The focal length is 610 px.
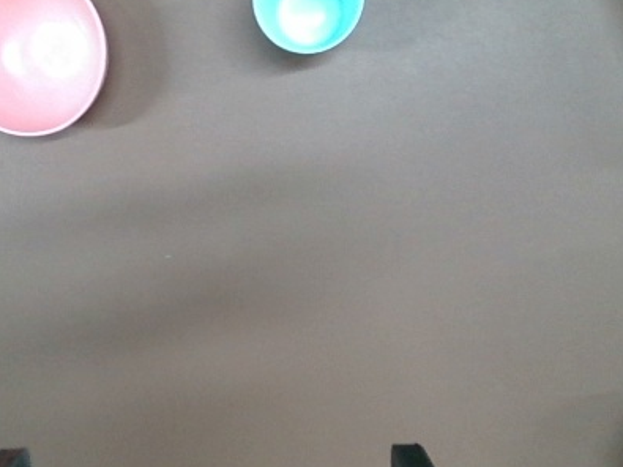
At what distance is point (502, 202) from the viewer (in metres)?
0.531

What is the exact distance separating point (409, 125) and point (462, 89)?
51mm

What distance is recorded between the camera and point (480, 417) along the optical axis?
571 mm

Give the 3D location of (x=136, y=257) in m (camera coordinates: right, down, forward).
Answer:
(-0.160, 0.022, 0.545)

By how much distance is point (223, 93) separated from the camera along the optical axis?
1.685 feet

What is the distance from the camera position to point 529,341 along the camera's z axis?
0.556 m

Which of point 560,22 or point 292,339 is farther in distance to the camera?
point 292,339

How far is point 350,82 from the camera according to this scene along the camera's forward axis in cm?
51.1

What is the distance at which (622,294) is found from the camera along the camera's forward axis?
1.792 feet

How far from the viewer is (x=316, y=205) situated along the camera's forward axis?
1.749 ft

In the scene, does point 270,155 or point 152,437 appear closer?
point 270,155

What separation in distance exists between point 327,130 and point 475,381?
26.2 centimetres

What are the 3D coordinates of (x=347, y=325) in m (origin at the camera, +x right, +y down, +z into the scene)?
(0.032, 0.083, 0.555)

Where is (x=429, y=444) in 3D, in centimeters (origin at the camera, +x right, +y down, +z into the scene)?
(10.9, 19.5, 57.8)

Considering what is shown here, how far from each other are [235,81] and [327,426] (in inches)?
12.82

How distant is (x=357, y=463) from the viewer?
1.911ft

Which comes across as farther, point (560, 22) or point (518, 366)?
point (518, 366)

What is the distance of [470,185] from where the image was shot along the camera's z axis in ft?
1.732

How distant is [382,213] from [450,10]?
17.3 centimetres

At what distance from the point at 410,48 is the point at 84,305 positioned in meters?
0.369

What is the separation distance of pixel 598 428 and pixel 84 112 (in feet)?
1.767
